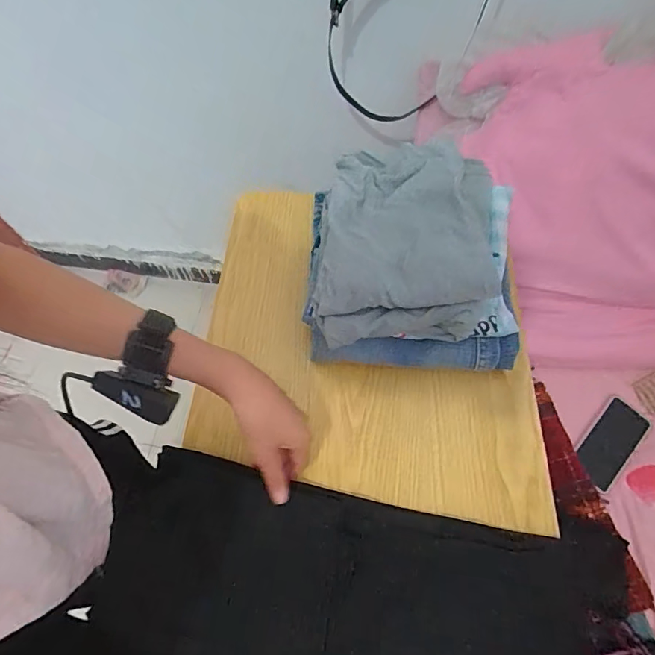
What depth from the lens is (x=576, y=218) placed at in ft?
2.189

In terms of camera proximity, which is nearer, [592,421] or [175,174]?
[592,421]

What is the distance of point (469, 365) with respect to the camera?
0.501m

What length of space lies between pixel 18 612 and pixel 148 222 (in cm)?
114.4

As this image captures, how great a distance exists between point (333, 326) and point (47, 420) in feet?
0.954

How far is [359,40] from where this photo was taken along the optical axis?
32.67 inches

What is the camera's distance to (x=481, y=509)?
1.467 feet

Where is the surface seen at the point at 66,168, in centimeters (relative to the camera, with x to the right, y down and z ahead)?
(-68.3, -41.7, 116.6)

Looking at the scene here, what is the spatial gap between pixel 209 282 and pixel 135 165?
51.1 centimetres

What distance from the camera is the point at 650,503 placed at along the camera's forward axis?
2.344ft

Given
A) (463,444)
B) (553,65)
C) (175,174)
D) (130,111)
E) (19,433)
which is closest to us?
(19,433)

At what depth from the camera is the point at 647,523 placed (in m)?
0.704

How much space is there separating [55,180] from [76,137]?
184mm

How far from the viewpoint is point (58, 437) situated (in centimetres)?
42.0

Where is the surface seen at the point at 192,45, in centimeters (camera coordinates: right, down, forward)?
(-25.6, -53.7, 84.6)

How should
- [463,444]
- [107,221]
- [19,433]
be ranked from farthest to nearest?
[107,221], [463,444], [19,433]

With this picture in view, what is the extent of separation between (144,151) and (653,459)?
124.3 centimetres

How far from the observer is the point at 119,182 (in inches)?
46.57

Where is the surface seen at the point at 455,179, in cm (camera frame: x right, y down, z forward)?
(14.2, -16.5, 49.4)

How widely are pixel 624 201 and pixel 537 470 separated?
42.0 centimetres

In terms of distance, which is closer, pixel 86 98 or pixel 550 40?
pixel 550 40

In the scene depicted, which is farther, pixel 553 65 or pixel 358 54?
pixel 358 54

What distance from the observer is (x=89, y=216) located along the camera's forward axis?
4.371ft
